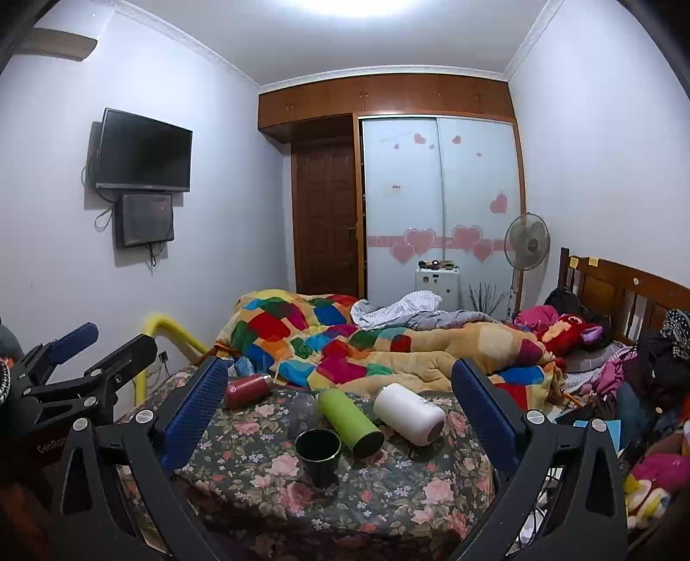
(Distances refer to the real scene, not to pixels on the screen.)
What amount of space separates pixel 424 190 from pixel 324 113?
1187mm

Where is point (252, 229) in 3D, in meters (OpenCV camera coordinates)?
(-0.807, -0.536, 2.421)

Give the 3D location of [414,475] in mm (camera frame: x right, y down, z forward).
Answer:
(132, 322, 356)

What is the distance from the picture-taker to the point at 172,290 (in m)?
1.474

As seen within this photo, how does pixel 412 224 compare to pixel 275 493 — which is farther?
pixel 412 224

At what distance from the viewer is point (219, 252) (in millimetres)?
1954

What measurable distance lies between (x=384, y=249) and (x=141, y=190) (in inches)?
76.58

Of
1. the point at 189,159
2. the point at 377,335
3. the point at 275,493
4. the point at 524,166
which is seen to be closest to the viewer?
the point at 275,493

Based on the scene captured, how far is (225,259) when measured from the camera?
2.039 metres

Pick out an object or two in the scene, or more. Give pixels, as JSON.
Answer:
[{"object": "red plush toy", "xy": [569, 330]}, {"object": "wooden headboard", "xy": [625, 293]}]

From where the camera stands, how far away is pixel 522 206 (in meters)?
1.882

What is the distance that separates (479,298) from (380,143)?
1643 mm

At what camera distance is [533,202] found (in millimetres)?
1713

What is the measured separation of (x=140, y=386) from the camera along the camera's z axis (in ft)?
3.609

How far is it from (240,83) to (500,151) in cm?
249.2

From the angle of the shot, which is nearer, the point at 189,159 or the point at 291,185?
the point at 189,159

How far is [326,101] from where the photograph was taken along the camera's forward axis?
210.4cm

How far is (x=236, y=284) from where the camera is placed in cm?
220.7
